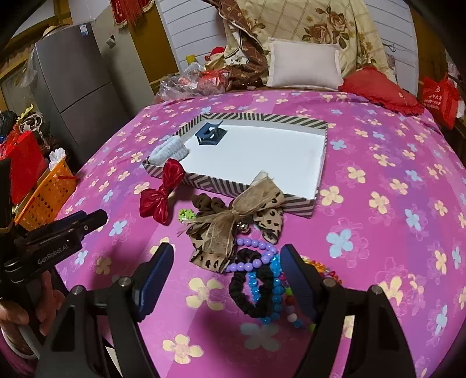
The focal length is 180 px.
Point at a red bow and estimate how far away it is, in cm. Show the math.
Position in the image: (159, 195)
Opposite edges: (151, 216), (171, 158)
Size in the image = √((171 − 151)² + (216 − 158)²) = 61 px
Physical size ≈ 10.0 cm
Distance = focal length × physical size ÷ size in the image = 180 × 10.0 ÷ 61 = 29.5 cm
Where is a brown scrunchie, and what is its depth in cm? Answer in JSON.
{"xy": [210, 205], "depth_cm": 23.7}
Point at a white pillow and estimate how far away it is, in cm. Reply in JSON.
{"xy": [304, 62], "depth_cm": 64.8}
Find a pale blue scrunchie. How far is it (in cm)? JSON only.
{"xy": [172, 153], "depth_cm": 35.5}
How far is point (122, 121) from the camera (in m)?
1.255
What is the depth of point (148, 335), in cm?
15.1
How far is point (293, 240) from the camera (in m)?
0.198
